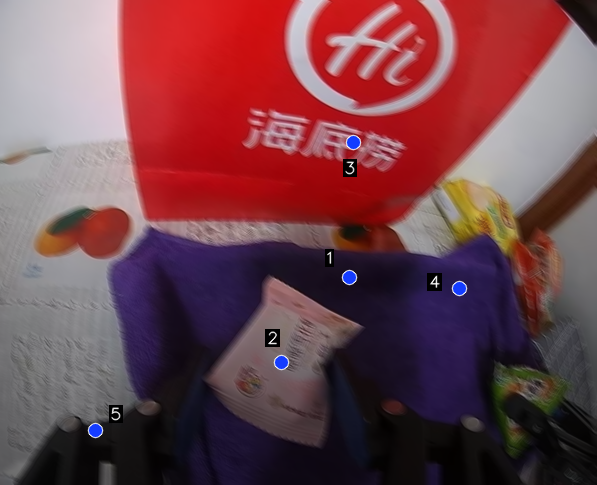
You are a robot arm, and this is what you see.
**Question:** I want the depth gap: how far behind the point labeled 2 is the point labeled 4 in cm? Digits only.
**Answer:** 13.1

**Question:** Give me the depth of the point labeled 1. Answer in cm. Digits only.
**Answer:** 18.4

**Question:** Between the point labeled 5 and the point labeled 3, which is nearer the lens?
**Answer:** point labeled 5

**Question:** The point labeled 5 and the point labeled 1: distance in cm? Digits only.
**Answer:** 16.4

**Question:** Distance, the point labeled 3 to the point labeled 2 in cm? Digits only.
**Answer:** 12.7

